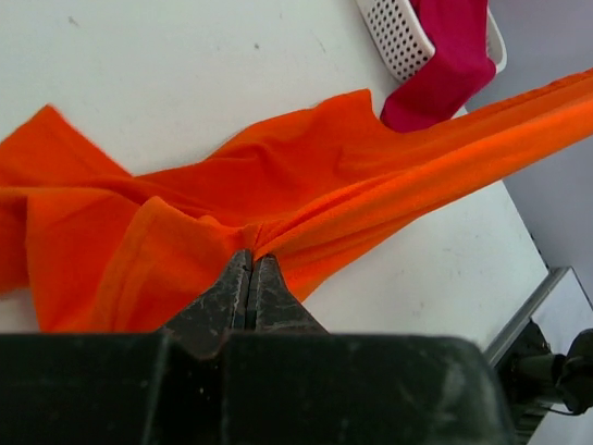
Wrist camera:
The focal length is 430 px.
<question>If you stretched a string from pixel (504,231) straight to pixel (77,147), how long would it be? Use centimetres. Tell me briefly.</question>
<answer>Looks like 64.4 cm.</answer>
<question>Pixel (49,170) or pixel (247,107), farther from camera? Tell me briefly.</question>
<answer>Pixel (247,107), it's more distant.</answer>
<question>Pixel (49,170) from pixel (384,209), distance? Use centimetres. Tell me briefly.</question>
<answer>They're about 29.1 cm apart.</answer>
